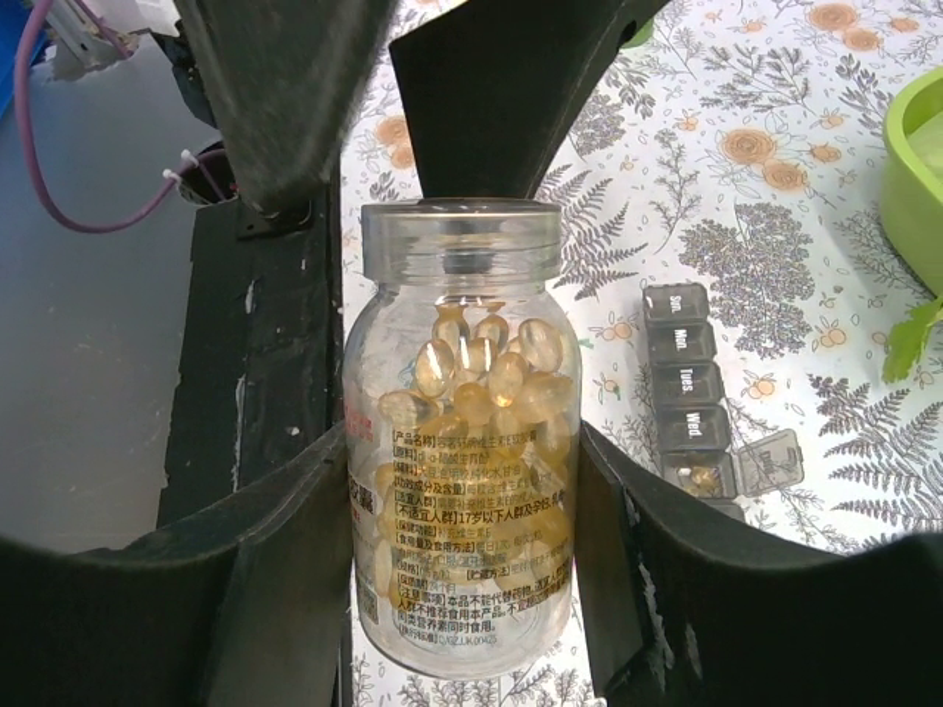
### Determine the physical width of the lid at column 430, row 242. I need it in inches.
0.6 inches

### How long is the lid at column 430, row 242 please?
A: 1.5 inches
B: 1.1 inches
A: 1.5 inches

